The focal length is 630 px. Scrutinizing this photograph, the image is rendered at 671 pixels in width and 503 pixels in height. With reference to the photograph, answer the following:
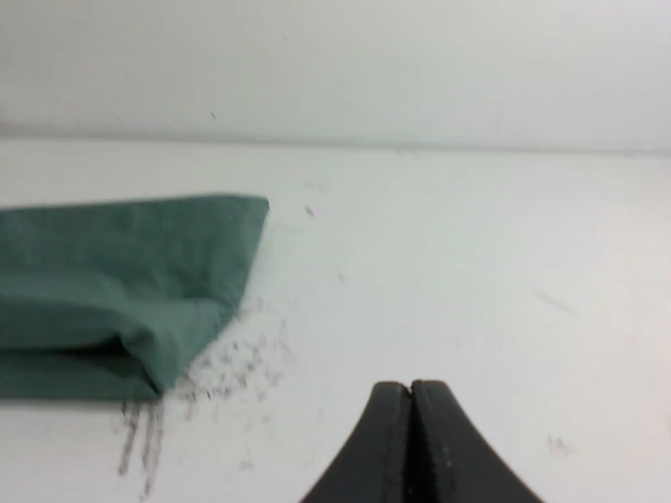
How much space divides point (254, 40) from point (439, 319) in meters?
0.45

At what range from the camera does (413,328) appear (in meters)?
0.42

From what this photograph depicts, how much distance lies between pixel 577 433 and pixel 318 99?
539 millimetres

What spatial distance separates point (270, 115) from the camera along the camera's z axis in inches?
30.76

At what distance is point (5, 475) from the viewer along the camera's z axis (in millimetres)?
316

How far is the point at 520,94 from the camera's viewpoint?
746 mm

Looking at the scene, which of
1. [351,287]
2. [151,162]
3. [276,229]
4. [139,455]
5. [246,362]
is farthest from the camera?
[151,162]

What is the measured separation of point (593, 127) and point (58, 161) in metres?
0.62

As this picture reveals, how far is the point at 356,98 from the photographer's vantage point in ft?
2.50

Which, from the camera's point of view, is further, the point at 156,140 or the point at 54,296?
the point at 156,140

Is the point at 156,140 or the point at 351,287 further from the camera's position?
the point at 156,140

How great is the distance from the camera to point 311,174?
0.69 meters

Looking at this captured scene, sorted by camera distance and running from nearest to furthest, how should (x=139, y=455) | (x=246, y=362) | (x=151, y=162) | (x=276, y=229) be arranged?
(x=139, y=455) → (x=246, y=362) → (x=276, y=229) → (x=151, y=162)

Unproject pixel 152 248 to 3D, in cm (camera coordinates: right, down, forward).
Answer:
(-12.4, -0.2, 44.5)

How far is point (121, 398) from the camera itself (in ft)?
1.18

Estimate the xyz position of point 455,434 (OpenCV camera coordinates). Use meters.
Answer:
(0.018, 0.027, 0.091)

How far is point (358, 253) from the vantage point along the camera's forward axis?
51.9cm

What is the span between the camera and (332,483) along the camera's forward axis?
8.1 centimetres

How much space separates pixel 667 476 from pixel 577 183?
415mm

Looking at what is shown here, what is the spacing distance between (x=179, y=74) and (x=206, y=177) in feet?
0.54

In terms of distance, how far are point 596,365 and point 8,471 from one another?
0.33 m

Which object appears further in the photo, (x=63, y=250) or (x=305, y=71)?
(x=305, y=71)

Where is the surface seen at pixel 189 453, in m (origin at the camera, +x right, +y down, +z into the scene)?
(-0.073, 0.102, 0.326)
